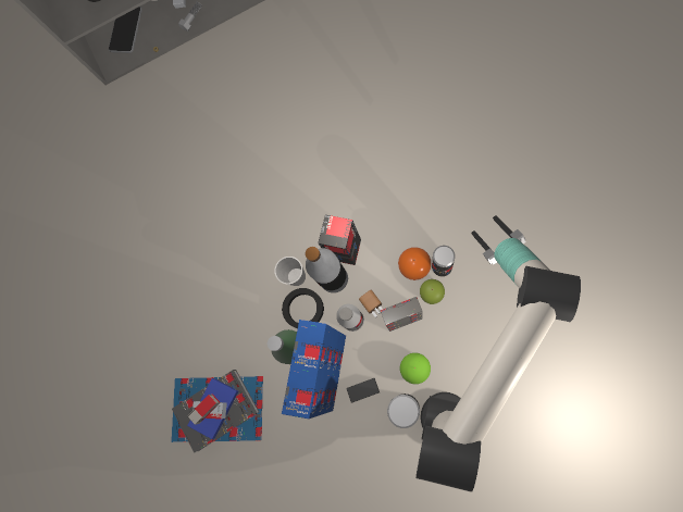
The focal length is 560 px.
Which one's further back, the spot at (32, 369) or the box near (313, 371)? Format: JSON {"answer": "spot at (32, 369)"}
If I'm looking through this camera, how far away is the spot at (233, 426) in metres? Format: JSON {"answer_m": 1.40}
Tell me the distance between the camera and the bottle near (350, 317). Use metres. Format: JSON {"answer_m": 1.31}
Depth-wise, the spot at (87, 90) or the spot at (344, 339): which comes first? Format: JSON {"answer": "spot at (344, 339)"}
Tell me: the spot at (301, 354) or the spot at (196, 445), which is nearer the camera? Format: JSON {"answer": "spot at (301, 354)"}
Report the depth value at the spot at (319, 316). Use metres. Format: JSON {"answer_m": 1.44}
Tell me how far it is between the bottle near (350, 317) and the box near (313, 371). Use metres. Format: JSON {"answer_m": 0.22}
